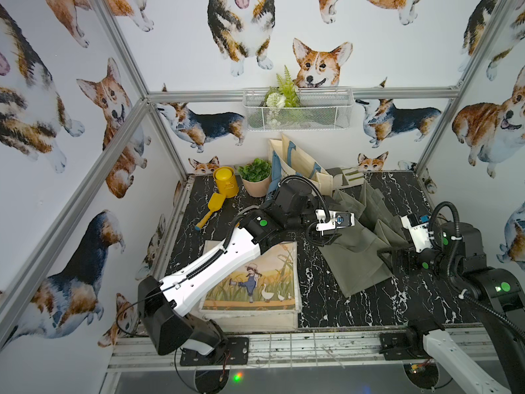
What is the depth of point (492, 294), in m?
0.423
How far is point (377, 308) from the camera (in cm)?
83.7
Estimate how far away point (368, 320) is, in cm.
81.1
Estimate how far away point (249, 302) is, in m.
0.812
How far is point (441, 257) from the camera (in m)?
0.541
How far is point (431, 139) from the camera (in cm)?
112.4
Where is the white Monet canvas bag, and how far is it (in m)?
(287, 319), 0.798 m
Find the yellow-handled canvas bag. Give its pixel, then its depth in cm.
(270, 284), 85.0 cm
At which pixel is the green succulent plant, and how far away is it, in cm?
(259, 170), 105.0 cm
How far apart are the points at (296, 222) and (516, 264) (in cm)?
71.1
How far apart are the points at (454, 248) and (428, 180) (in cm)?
82.2
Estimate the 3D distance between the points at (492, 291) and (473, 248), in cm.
8.2
